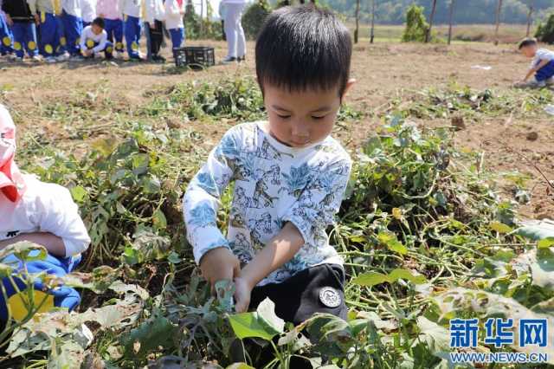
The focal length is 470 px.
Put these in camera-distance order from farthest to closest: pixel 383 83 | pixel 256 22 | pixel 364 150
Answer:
pixel 256 22
pixel 383 83
pixel 364 150

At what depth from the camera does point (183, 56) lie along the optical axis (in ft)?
22.9

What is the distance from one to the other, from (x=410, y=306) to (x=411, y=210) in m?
0.99

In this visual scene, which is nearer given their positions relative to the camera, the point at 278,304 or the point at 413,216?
the point at 278,304

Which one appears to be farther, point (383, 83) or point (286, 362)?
point (383, 83)

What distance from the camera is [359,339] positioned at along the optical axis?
113 centimetres

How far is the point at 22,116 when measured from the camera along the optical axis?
3.67m

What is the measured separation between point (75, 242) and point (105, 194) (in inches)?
18.6

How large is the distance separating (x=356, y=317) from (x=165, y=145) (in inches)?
60.2

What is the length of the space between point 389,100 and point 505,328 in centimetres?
387

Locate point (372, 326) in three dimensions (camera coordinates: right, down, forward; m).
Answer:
(0.21, 0.31, 1.03)

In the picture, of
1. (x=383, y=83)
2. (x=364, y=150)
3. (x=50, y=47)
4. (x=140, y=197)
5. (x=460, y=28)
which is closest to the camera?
(x=140, y=197)

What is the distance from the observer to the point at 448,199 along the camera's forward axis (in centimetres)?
227

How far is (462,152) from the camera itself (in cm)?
260

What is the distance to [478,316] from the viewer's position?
1.05 meters

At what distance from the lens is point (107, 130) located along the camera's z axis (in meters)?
3.21

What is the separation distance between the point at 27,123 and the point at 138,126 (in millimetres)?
1469

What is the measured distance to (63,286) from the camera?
4.66ft

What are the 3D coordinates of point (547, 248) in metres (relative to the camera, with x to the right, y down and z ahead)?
(0.59, 0.14, 1.01)

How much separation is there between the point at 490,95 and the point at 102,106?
3850 millimetres

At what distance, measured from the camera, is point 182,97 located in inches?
175

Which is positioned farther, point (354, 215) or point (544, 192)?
point (544, 192)

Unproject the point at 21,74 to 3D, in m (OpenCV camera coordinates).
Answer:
(-3.42, -1.46, 6.23)
